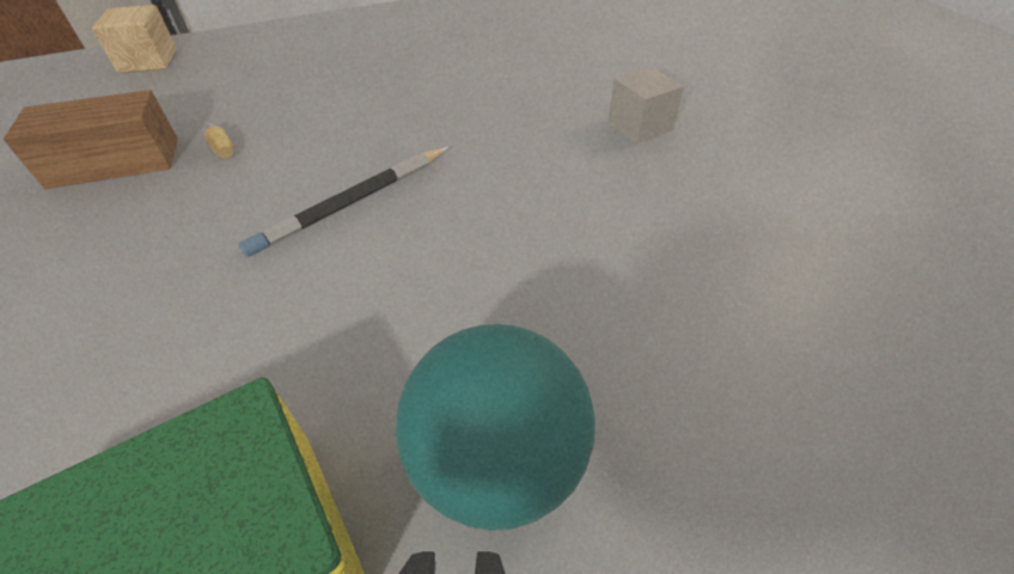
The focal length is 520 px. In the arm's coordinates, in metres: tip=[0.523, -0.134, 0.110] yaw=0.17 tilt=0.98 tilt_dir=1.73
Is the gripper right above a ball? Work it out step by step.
Ball: pixel (495, 427)
Where the gripper would land if it went straight down: below the picture
Offset right in the picture: about 0.005 m
Offset up in the picture: about 0.035 m
Picture right, in the arm's axes = (cos(yaw), sin(yaw)) = (cos(0.17), sin(0.17)) = (0.986, 0.169)
Picture up, in the arm's axes = (-sin(yaw), cos(yaw)) = (-0.169, 0.986)
Move = offset right * picture right + offset up * picture up = 0.005 * (0.986, 0.169) + 0.035 * (-0.169, 0.986) = (-0.001, 0.035) m
Goal = tip + move = (0.523, -0.134) + (-0.001, 0.035) = (0.522, -0.099) m
Length of the move = sqrt((-0.001)^2 + 0.035^2) = 0.035 m
Lined up (within 0.02 m)? 0.035 >= 0.02, so no
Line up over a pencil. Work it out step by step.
Pencil: pixel (335, 203)
Where the gripper would land if it went straight down: below the picture
Offset right in the picture: about -0.076 m
Offset up in the picture: about 0.176 m
Picture right, in the arm's axes = (cos(yaw), sin(yaw)) = (cos(0.17), sin(0.17)) = (0.986, 0.169)
Picture up, in the arm's axes = (-sin(yaw), cos(yaw)) = (-0.169, 0.986)
Move = offset right * picture right + offset up * picture up = -0.076 * (0.986, 0.169) + 0.176 * (-0.169, 0.986) = (-0.105, 0.161) m
Goal = tip + move = (0.523, -0.134) + (-0.105, 0.161) = (0.418, 0.027) m
Length of the move = sqrt((-0.105)^2 + 0.161^2) = 0.192 m
Already lined up (within 0.02 m)? 0.192 >= 0.02, so no
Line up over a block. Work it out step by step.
Block: pixel (93, 139)
Where the gripper would land if it went straight down: below the picture
Offset right in the picture: about -0.200 m
Offset up in the picture: about 0.208 m
Picture right, in the arm's axes = (cos(yaw), sin(yaw)) = (cos(0.17), sin(0.17)) = (0.986, 0.169)
Picture up, in the arm's axes = (-sin(yaw), cos(yaw)) = (-0.169, 0.986)
Move = offset right * picture right + offset up * picture up = -0.200 * (0.986, 0.169) + 0.208 * (-0.169, 0.986) = (-0.232, 0.171) m
Goal = tip + move = (0.523, -0.134) + (-0.232, 0.171) = (0.291, 0.037) m
Length of the move = sqrt((-0.232)^2 + 0.171^2) = 0.288 m
Already lined up (within 0.02 m)? 0.288 >= 0.02, so no
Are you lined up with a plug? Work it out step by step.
Plug: pixel (219, 141)
Where the gripper would land if it went straight down: below the picture
Offset right in the picture: about -0.149 m
Offset up in the picture: about 0.225 m
Picture right, in the arm's axes = (cos(yaw), sin(yaw)) = (cos(0.17), sin(0.17)) = (0.986, 0.169)
Picture up, in the arm's axes = (-sin(yaw), cos(yaw)) = (-0.169, 0.986)
Move = offset right * picture right + offset up * picture up = -0.149 * (0.986, 0.169) + 0.225 * (-0.169, 0.986) = (-0.185, 0.197) m
Goal = tip + move = (0.523, -0.134) + (-0.185, 0.197) = (0.338, 0.063) m
Length of the move = sqrt((-0.185)^2 + 0.197^2) = 0.270 m
Lined up (within 0.02 m)? 0.270 >= 0.02, so no
